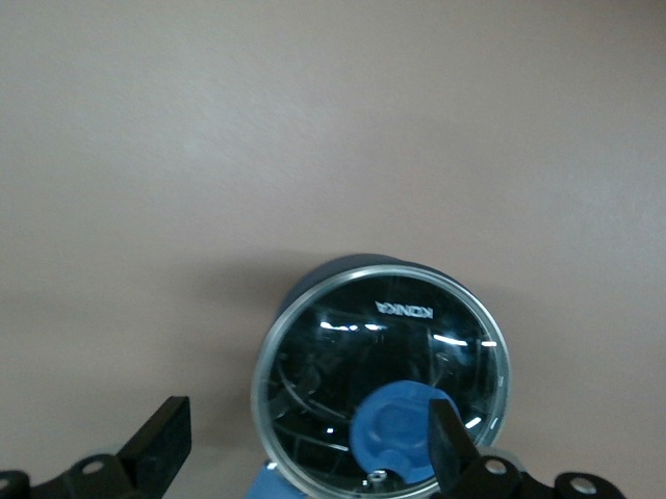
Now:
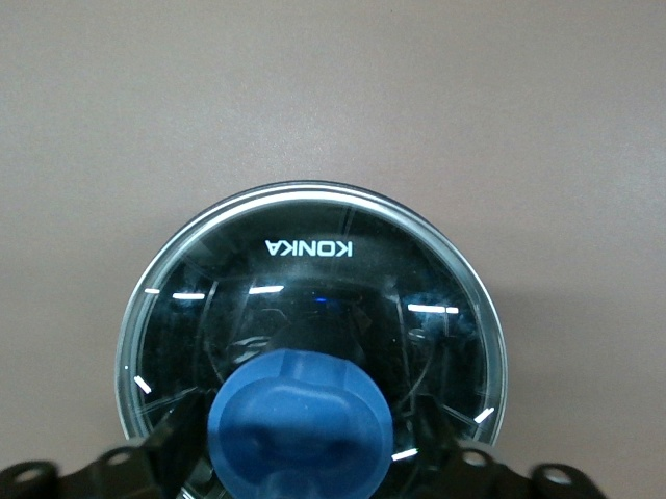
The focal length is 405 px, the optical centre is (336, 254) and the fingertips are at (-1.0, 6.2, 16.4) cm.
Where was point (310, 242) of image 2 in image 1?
[405, 306]
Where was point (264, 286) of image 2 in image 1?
[373, 331]
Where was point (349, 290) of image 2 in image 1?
[428, 338]
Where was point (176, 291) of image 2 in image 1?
[307, 328]
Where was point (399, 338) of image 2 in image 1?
[455, 371]
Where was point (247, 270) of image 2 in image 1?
[361, 320]
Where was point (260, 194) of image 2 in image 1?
[371, 269]
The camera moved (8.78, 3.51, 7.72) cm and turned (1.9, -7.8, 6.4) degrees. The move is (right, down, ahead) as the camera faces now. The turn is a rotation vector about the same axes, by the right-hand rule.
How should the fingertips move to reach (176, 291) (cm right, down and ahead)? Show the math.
Match in image 1: (307, 328)
Lens distortion: small
With the camera's turn undone = (307, 328) rotated by (-1.9, 7.8, -6.4) degrees = (371, 342)
Parallax in x = 371 - 176 = 195 px
Pixels from centre = 371 - 336 = 35 px
Depth = (focal length × move right - pixels from centre × move ahead) / parallax = (405 × 8.78 - 35 × 7.72) / 195 = (3555.9 - 270.2) / 195 = 3285.7 / 195 = 16.8 cm
Right of the camera = (x - centre x) × depth / focal length = (176 - 336) × 16.8 / 405 = -6.6 cm
Down from the camera = (y - centre y) × depth / focal length = (291 - 254) × 16.8 / 405 = 1.5 cm
From the fingertips = (right, down, depth) - fingertips = (-6.6, 1.5, 16.8) - (-1.0, 6.2, 16.4) = (-5.6, -4.7, 0.4) cm
Between the fingers? no
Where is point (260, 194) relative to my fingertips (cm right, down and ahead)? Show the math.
Match in image 1: (371, 269)
Lens distortion: small
With the camera's turn undone = (371, 269) rotated by (-1.9, 7.8, -6.4) degrees = (430, 276)
Parallax in x = 430 - 260 = 170 px
Pixels from centre = 430 - 336 = 94 px
Depth = (focal length × move right - pixels from centre × move ahead) / parallax = (405 × 8.78 - 94 × 7.72) / 170 = (3555.9 - 725.68) / 170 = 2830.22 / 170 = 16.6 cm
Right of the camera = (x - centre x) × depth / focal length = (260 - 336) × 16.6 / 405 = -3.1 cm
Down from the camera = (y - centre y) × depth / focal length = (194 - 254) × 16.6 / 405 = -2.5 cm
From the fingertips = (right, down, depth) - fingertips = (-3.1, -2.5, 16.6) - (-1.0, 6.2, 16.4) = (-2.1, -8.7, 0.2) cm
Between the fingers? no
